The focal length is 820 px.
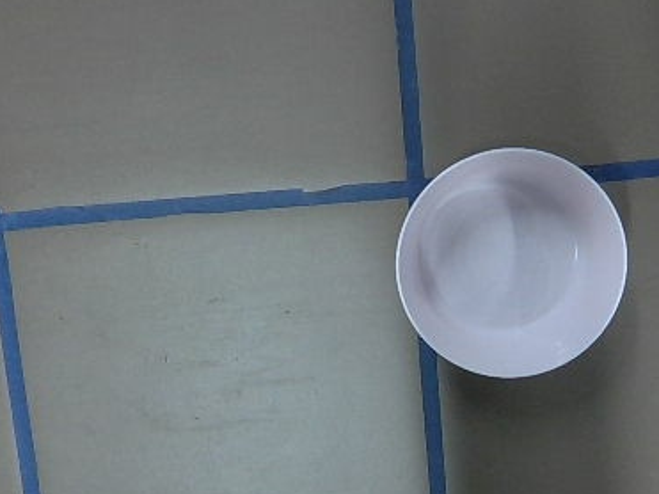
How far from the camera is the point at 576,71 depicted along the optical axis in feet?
1.475

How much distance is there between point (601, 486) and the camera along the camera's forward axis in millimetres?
473

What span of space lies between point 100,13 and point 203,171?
0.332ft

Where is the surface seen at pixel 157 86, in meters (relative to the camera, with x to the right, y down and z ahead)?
(-0.095, -0.089, 0.470)

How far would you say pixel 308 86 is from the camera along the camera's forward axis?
0.463 meters

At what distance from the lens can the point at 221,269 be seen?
478 mm

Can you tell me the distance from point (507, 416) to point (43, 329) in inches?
10.78

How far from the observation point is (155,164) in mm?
475

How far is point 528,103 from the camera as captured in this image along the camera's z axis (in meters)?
0.454

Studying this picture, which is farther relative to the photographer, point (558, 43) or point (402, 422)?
point (402, 422)

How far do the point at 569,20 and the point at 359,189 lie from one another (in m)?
0.148

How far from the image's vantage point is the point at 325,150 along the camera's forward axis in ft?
1.528

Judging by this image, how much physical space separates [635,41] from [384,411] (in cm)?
25.2

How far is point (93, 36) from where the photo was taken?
47.0cm

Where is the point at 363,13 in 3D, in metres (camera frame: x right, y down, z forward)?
(0.019, -0.128, 0.456)

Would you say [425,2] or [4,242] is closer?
[425,2]

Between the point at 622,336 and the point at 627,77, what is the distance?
0.481ft

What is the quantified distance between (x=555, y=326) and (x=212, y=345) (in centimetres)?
19.7

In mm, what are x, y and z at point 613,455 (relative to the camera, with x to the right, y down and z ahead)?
(167, 123, 470)

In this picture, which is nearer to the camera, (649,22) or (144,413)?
(649,22)

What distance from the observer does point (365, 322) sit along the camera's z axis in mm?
474
